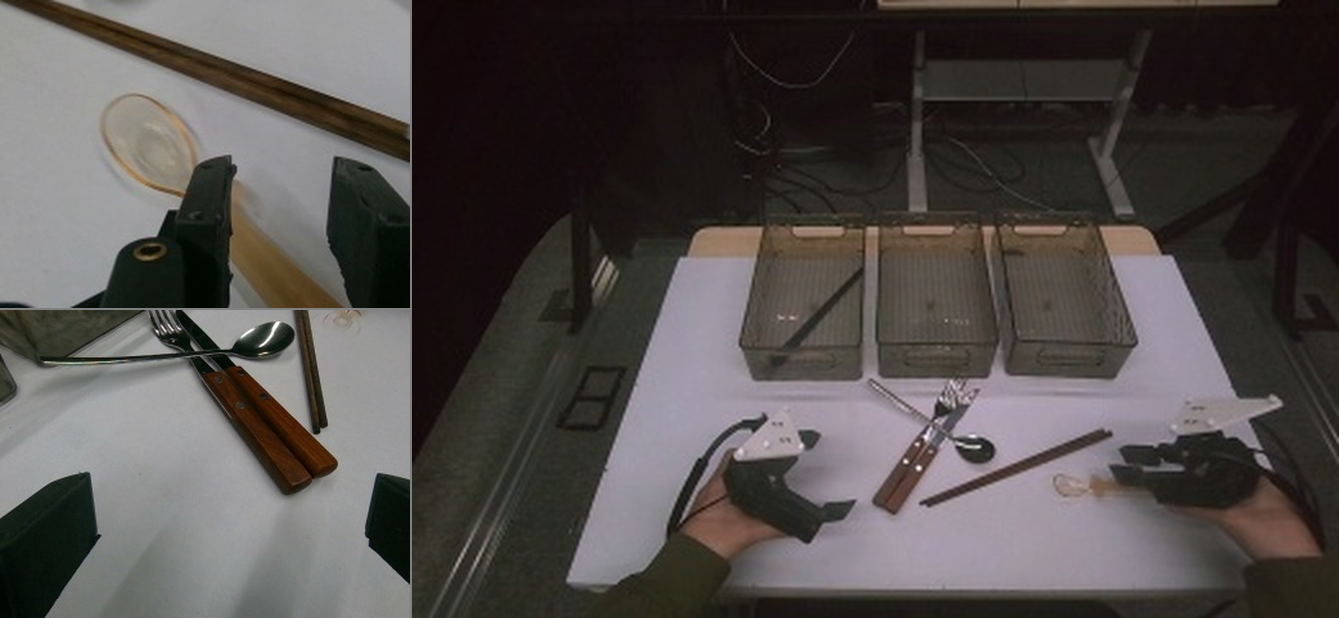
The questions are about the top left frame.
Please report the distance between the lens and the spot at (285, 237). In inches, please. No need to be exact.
5 inches
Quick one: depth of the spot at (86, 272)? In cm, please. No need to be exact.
14 centimetres
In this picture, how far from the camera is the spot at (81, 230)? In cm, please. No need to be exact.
15 centimetres
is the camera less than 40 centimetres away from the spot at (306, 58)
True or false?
True
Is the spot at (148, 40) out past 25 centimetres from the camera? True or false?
False
